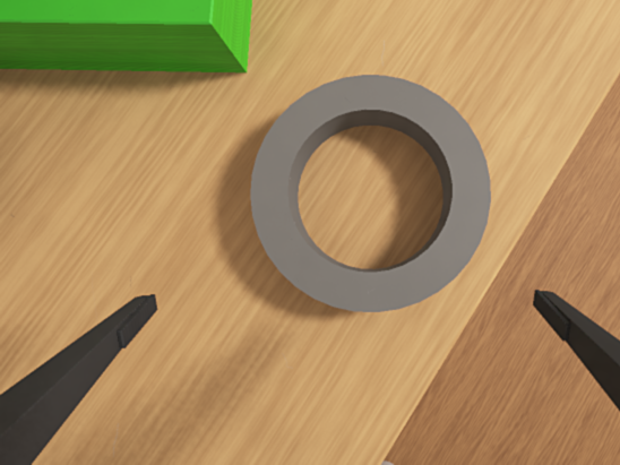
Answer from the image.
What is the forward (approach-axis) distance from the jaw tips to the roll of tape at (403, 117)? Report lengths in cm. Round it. 9 centimeters.
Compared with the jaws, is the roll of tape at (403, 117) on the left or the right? Right.
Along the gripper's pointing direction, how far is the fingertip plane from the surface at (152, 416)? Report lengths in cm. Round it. 6 centimeters.
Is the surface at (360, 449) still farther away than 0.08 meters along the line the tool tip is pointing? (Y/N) N.
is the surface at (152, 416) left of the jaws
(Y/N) Y.
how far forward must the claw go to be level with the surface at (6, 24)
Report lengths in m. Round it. 0.09 meters.
